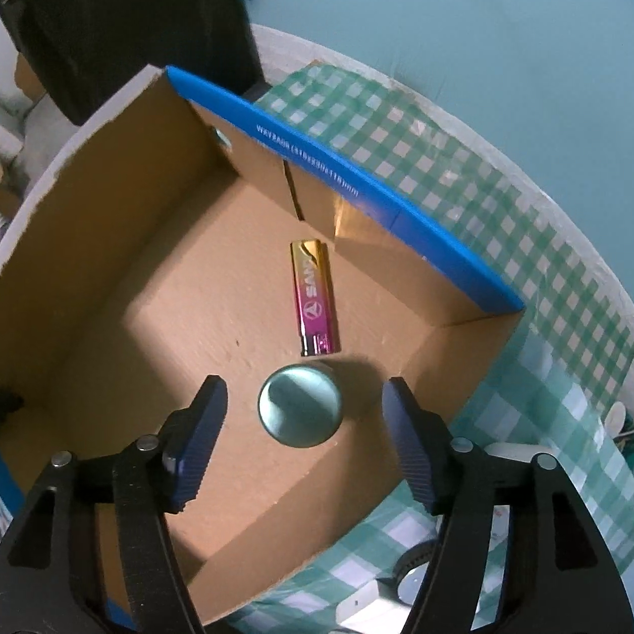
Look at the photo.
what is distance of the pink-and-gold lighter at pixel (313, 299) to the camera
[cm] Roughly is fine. Maybe 21 cm.
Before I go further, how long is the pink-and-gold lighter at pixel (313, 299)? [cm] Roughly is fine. Around 8 cm, longest side.
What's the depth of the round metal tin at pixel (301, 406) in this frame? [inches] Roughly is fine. That's 6 in.
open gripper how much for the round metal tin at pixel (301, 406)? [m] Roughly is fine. 0.04 m wide.
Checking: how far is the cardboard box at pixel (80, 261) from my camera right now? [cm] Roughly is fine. Somewhere near 18 cm.
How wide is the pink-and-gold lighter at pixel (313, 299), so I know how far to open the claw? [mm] Just about 26 mm.
